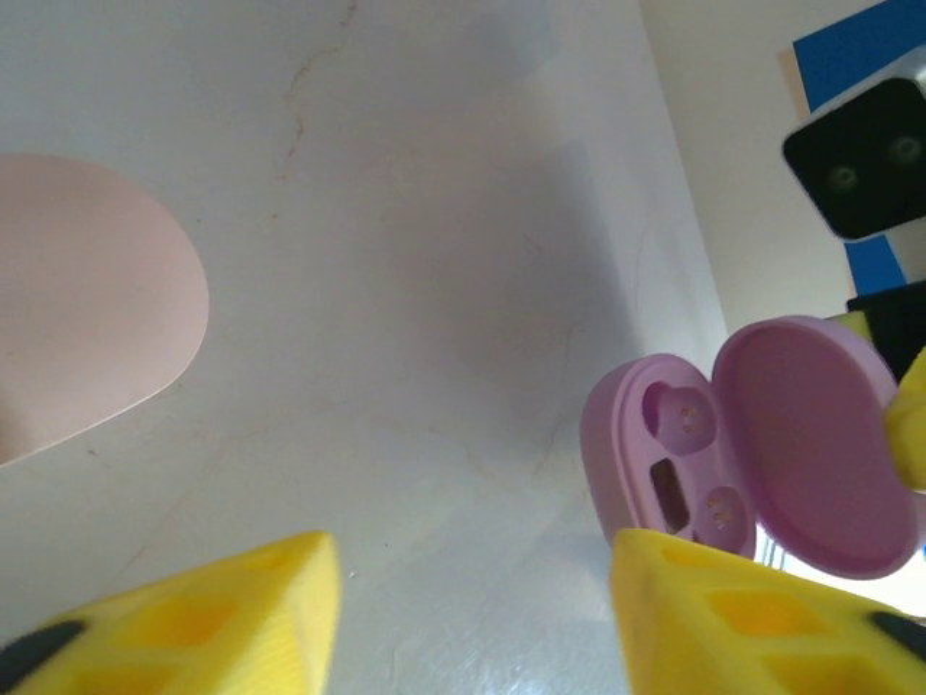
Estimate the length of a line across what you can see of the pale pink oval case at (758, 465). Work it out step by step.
Real size ~ 6.3 cm
Edges: (597, 508), (885, 432)
Apparent size = sqrt((885 - 597)**2 + (508 - 432)**2) = 298 px
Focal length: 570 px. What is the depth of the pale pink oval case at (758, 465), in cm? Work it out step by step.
Depth = focal length * real size / apparent size = 570 * 6.3 / 298 = 12.1 cm
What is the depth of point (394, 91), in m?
0.203
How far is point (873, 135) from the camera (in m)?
0.162
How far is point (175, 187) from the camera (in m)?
0.126
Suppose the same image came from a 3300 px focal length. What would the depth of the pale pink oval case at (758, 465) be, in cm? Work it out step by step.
Depth = focal length * real size / apparent size = 3300 * 6.3 / 298 = 69.8 cm
